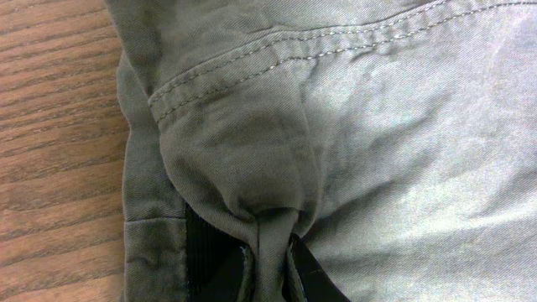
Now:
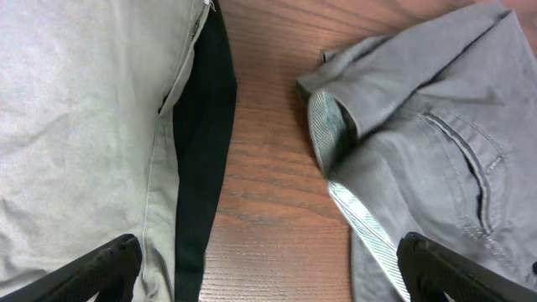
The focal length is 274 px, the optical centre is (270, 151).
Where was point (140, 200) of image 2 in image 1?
out of view
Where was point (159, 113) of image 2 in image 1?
out of view
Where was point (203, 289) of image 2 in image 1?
out of view
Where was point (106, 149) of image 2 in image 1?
out of view
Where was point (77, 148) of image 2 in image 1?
out of view
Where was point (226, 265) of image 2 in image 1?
out of view
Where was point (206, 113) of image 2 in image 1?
out of view
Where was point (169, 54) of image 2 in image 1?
out of view
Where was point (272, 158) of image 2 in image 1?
[31, 231]
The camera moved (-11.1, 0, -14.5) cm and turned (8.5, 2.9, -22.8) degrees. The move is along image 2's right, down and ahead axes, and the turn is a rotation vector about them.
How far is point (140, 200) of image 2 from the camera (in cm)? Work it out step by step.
Match in image 1: out of view, so can't triangulate
Estimated depth ≈ 18.8 cm
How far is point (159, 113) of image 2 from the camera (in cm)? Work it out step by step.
Match in image 1: out of view, so can't triangulate
Estimated depth ≈ 19.5 cm
